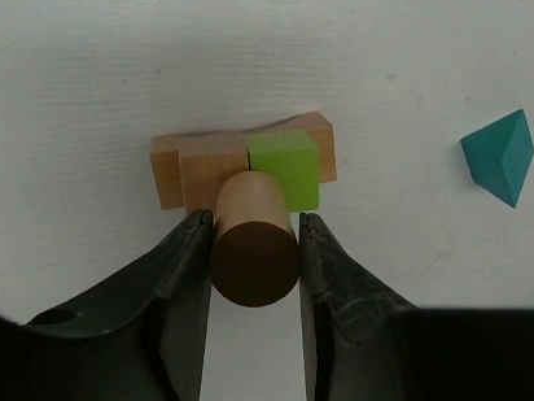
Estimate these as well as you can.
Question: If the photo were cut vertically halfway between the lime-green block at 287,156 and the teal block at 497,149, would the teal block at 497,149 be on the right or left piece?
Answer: right

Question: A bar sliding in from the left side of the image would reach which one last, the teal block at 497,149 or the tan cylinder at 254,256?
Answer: the teal block

